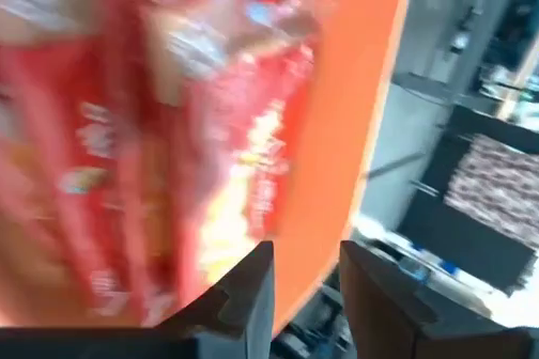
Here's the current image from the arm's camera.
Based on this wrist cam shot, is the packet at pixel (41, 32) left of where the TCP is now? Yes
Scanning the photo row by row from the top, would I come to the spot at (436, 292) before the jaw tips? No
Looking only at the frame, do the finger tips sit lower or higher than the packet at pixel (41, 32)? Lower
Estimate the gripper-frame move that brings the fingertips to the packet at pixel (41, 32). Left 3.2 inches; up 2.6 inches; forward 0.6 inches
